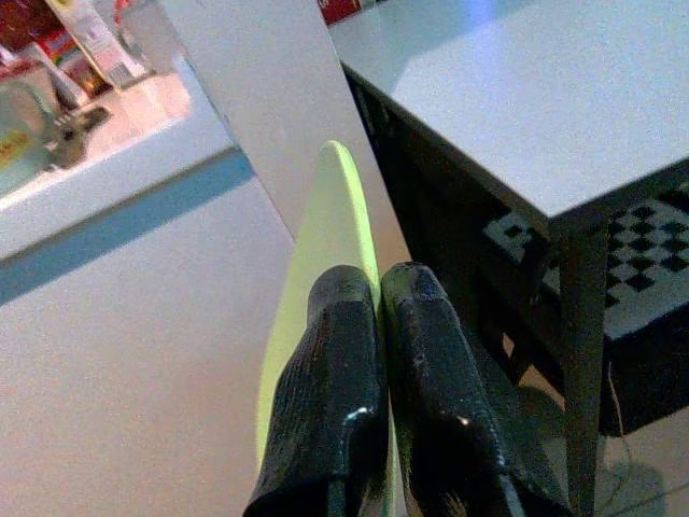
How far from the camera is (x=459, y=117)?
0.325 meters

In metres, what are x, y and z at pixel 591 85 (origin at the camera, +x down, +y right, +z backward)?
(-0.114, 0.166, -0.286)

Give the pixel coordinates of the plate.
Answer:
[322,248]

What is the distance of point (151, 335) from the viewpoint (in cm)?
42.8

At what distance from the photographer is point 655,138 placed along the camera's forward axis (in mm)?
221

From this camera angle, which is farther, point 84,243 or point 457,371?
point 84,243

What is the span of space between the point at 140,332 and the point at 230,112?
241 mm

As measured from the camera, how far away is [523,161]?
25.2 cm

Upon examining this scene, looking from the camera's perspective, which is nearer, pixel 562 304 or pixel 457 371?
pixel 457 371

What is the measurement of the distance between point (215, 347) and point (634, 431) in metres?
0.776

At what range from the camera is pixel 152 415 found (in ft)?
1.614

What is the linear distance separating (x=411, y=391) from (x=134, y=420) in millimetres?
523

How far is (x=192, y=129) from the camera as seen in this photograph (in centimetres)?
31.1

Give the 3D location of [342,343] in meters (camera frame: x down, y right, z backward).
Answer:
(0.013, 0.000, -0.067)

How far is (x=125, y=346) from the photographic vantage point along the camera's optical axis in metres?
0.429

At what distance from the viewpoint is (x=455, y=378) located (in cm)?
6.1

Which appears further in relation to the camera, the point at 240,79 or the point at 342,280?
the point at 240,79

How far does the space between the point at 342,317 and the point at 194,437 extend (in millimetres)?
534
